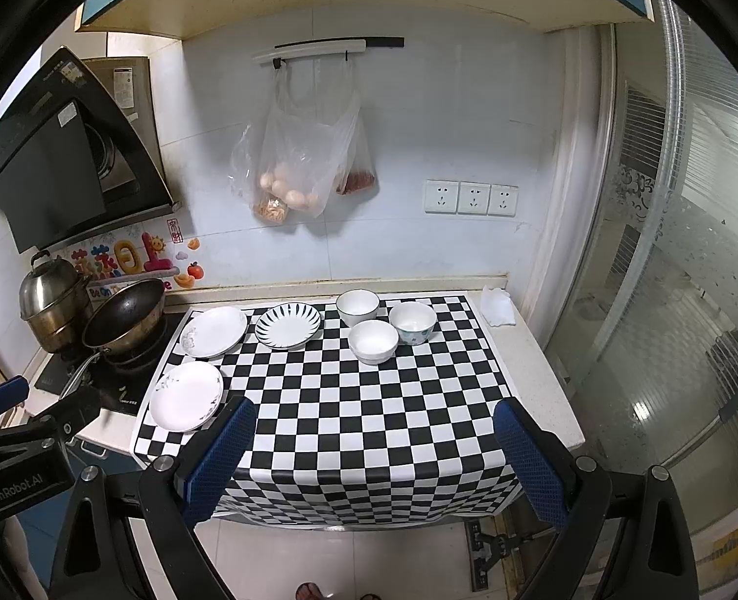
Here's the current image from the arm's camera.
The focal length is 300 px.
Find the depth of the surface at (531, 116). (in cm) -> 59.9
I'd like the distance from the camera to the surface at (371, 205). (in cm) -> 76.6
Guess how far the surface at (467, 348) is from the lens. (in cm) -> 71.4
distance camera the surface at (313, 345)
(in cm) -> 74.5
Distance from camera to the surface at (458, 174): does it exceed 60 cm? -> Yes
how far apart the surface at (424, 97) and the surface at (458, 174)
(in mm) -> 221
